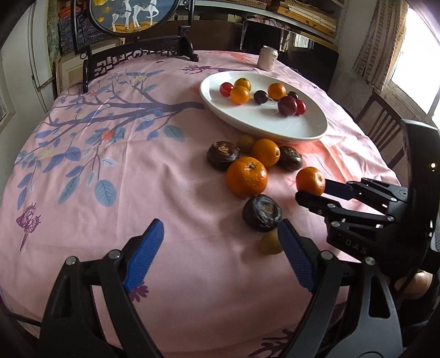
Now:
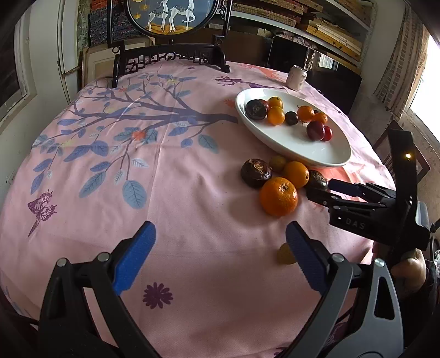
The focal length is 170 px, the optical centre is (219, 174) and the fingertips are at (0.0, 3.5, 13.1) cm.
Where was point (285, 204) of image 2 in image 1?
[252, 183]
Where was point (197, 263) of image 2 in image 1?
[169, 253]
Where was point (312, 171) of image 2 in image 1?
[284, 148]
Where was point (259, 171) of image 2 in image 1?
[224, 153]
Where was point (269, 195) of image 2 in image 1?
[235, 176]
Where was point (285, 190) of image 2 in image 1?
[251, 169]
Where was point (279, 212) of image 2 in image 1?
[247, 192]
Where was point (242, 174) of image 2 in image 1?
[208, 159]
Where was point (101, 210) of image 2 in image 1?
[77, 213]
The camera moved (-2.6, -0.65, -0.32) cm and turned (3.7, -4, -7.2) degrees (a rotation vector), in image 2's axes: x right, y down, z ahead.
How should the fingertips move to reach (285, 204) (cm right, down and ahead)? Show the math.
Match in image 1: (252, 183)
Lens distortion: too large to triangulate
Depth ≈ 16.6 cm
Right of the camera ≈ 6.8 cm
Down from the camera ≈ 3.1 cm
Offset = (right, down, depth) - fingertips = (6.8, 3.1, 16.6) - (0.0, 3.5, 13.1) = (6.8, -0.4, 3.5) cm
Between the fingers? no
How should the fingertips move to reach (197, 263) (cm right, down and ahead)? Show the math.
Match in image 1: (169, 253)
Lens distortion: too large to triangulate
Depth ≈ 13.9 cm
Right of the camera ≈ -2.1 cm
Down from the camera ≈ 8.2 cm
Offset = (right, down, depth) - fingertips = (-2.1, 8.2, 13.9) - (0.0, 3.5, 13.1) = (-2.1, 4.7, 0.8) cm
Between the fingers? no
